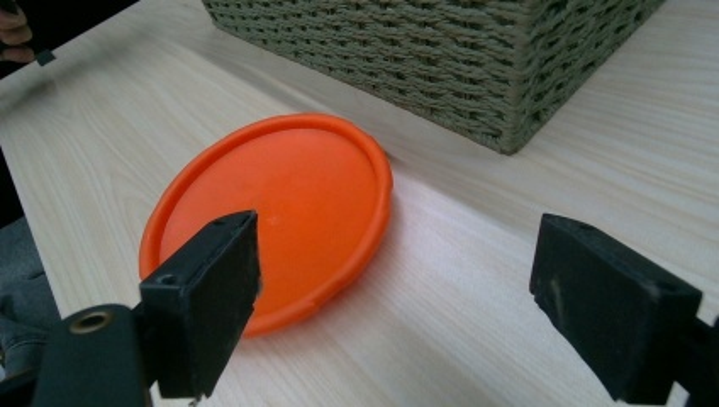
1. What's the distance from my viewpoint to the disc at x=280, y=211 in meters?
0.222
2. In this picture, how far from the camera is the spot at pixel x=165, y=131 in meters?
0.319
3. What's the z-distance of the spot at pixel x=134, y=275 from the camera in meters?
0.229
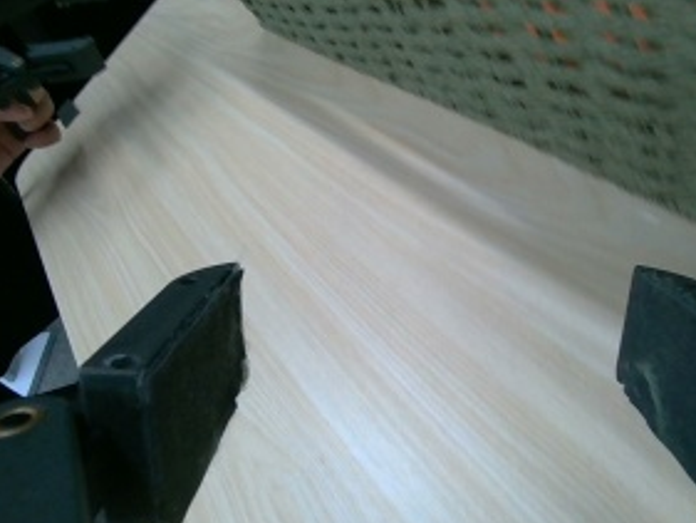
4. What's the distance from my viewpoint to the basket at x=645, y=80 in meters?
0.131
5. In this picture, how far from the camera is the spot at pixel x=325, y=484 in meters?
0.209
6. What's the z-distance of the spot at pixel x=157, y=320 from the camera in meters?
0.078
